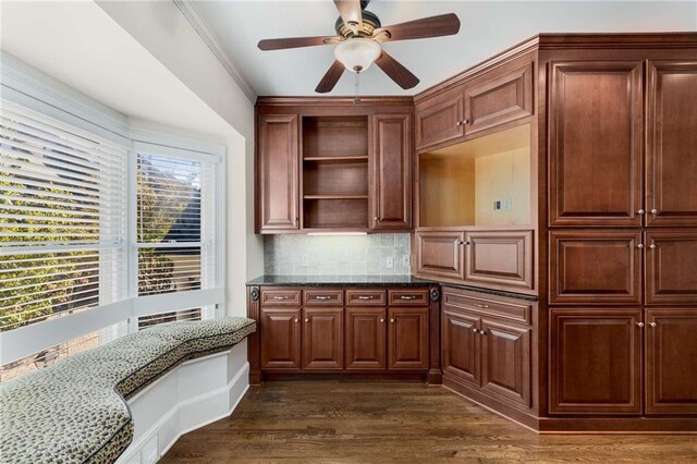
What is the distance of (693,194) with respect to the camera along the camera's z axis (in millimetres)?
2107

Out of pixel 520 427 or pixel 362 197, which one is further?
pixel 362 197

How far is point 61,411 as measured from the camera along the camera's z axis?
1.23 metres

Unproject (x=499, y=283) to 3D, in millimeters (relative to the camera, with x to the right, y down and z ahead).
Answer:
(1146, 393, 2422)

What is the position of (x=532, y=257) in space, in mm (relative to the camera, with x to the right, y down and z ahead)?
(1287, 179, 2234)

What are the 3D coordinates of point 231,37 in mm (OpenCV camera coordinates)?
(-787, -1306, 2141)

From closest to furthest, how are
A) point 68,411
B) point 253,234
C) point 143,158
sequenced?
1. point 68,411
2. point 143,158
3. point 253,234

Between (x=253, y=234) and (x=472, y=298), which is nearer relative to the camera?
(x=472, y=298)

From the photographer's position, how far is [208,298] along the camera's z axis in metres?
2.81

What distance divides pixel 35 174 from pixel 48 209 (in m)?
0.20

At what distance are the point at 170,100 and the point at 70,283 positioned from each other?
130 cm

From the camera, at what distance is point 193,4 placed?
182 cm

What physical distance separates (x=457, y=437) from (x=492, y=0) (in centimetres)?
274

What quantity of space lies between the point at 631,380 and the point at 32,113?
399 centimetres

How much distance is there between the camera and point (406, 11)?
189 centimetres

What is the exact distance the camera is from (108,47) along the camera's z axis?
1527 mm

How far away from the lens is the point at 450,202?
3328 mm

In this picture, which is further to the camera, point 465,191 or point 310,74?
point 465,191

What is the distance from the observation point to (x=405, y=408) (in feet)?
8.15

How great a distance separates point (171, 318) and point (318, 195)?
1.74 metres

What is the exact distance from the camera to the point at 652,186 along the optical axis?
2.11 m

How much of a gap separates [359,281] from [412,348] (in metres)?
0.76

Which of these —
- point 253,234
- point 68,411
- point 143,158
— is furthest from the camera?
point 253,234
